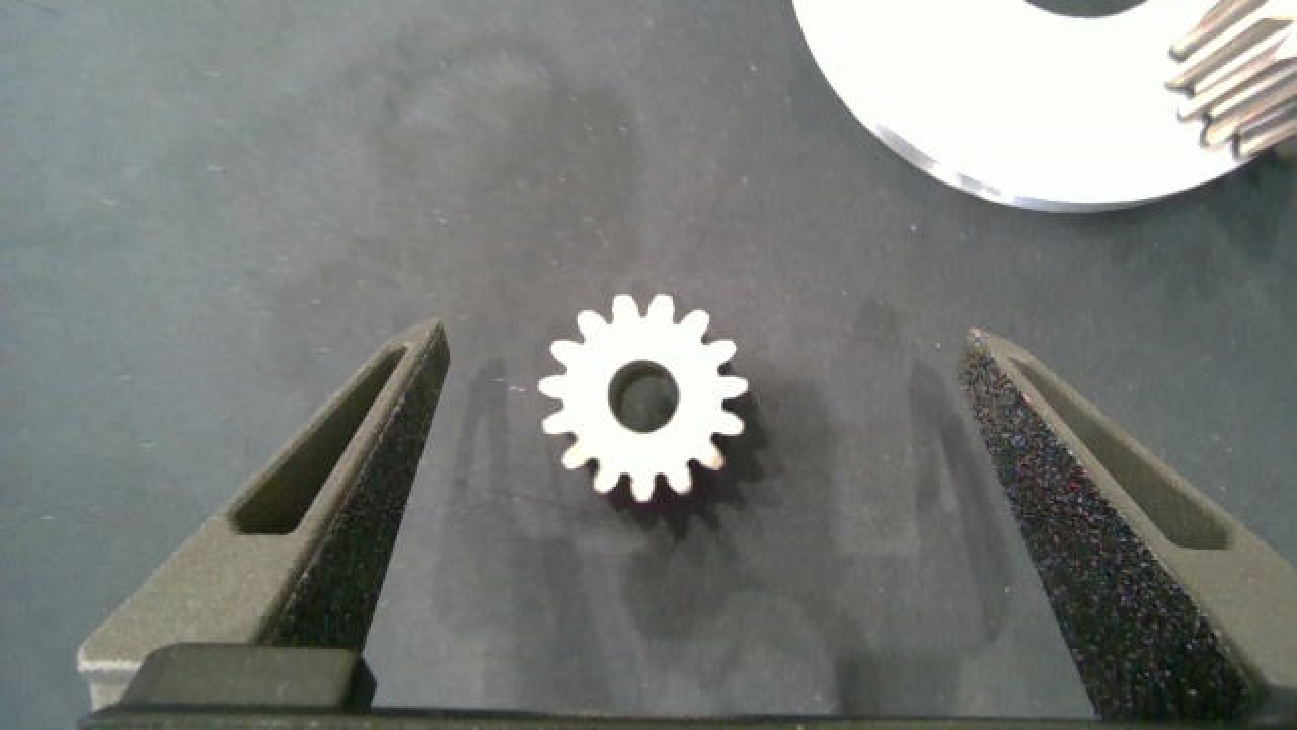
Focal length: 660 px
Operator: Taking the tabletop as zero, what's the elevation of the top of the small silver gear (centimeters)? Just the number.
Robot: 2.5
